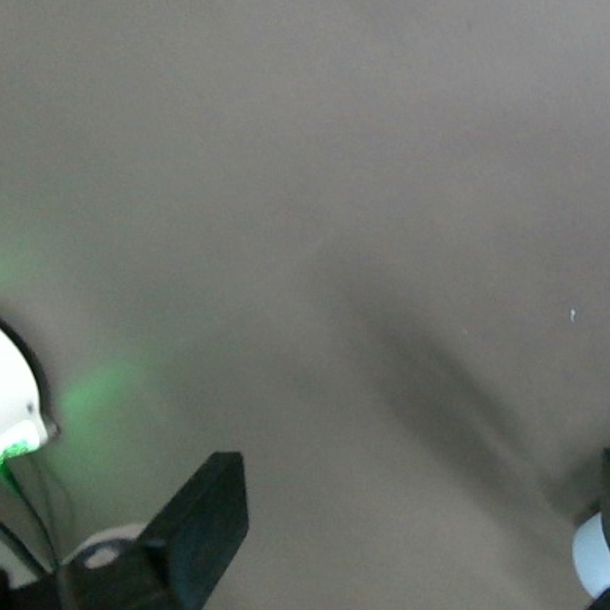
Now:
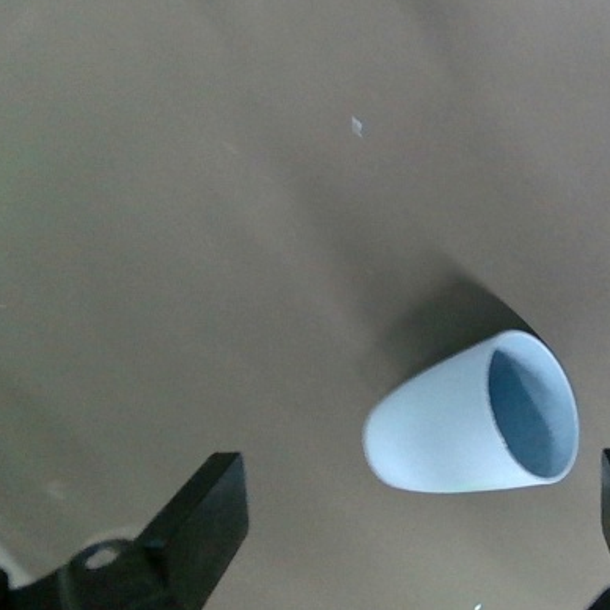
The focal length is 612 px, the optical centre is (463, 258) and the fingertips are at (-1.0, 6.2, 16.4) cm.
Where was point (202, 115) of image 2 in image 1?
[442, 305]
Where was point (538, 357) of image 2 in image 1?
out of view
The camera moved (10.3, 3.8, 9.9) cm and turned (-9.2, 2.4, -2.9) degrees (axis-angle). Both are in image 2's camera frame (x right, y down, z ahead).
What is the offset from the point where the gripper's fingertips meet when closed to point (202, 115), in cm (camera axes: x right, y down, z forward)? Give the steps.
In image 1: (442, 305)
Lens distortion: small
With the camera's turn undone = (442, 305) rotated by (9.2, -2.4, 2.9) degrees = (416, 205)
Shift in x = 416 - 202 = 214 px
Pixels from centre = 416 - 463 = -47 px
Depth = (focal length · move right - pixels from centre · move ahead) / shift = (612 · 10.3 - (-47) · 9.9) / 214 = (6303.6 - (-465.3)) / 214 = 6768.9 / 214 = 31.6 cm
Right of the camera = (x - centre x) · depth / focal length = (202 - 463) · 31.6 / 612 = -13.5 cm
Down from the camera = (y - centre y) · depth / focal length = (115 - 258) · 31.6 / 612 = -7.4 cm
Offset = (right, down, depth) - fingertips = (-13.5, -7.4, 31.6) - (-1.0, 6.2, 16.4) = (-12.5, -13.6, 15.2) cm
Between the fingers? no
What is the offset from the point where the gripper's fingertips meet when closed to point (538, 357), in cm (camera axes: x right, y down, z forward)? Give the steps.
In image 1: out of view, so can't triangulate
Depth ≈ 32.2 cm
Right of the camera = (x - centre x) · depth / focal length = (538 - 463) · 32.2 / 612 = 3.9 cm
Down from the camera = (y - centre y) · depth / focal length = (357 - 258) · 32.2 / 612 = 5.2 cm
Offset = (right, down, depth) - fingertips = (3.9, 5.2, 32.2) - (-1.0, 6.2, 16.4) = (4.9, -1.0, 15.8) cm
Between the fingers? no
